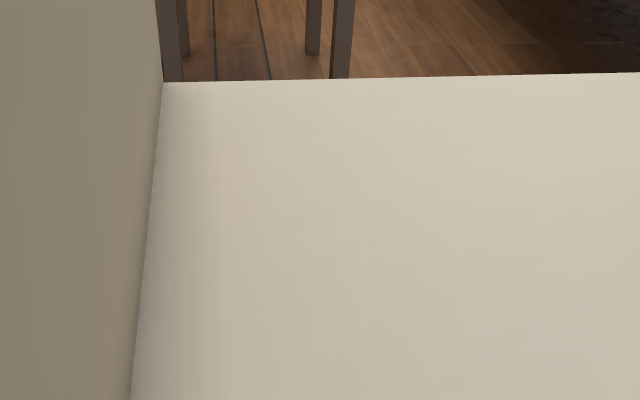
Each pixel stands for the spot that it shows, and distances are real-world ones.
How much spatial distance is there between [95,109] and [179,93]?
0.259 m

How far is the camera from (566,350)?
290mm

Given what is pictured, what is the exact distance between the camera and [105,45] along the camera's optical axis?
241mm

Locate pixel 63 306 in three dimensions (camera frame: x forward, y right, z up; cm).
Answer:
(16.1, -6.8, -2.8)

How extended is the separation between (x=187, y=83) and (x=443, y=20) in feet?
4.945

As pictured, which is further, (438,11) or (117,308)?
(438,11)

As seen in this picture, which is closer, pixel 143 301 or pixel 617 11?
pixel 143 301

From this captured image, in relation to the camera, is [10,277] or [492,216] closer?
[10,277]

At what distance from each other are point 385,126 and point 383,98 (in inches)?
1.68

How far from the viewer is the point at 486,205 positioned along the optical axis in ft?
1.235

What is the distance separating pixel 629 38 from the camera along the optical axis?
1805 mm

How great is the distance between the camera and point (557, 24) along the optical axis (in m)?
1.864

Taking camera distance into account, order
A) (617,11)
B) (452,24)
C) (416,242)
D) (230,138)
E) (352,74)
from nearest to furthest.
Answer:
(416,242)
(230,138)
(352,74)
(452,24)
(617,11)

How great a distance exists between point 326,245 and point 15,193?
0.731ft

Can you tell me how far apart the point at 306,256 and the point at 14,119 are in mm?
214

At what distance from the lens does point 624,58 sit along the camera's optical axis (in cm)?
168.7

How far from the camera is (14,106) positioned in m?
0.131

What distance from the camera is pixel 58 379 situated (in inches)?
6.04

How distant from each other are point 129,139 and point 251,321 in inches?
4.10

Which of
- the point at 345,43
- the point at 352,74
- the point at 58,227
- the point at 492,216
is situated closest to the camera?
the point at 58,227

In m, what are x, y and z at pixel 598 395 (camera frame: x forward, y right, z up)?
(0.271, 0.123, -0.086)

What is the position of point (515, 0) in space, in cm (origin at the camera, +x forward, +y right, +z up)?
(201.6, 64.2, 65.6)

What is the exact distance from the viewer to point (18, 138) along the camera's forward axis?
0.436 ft
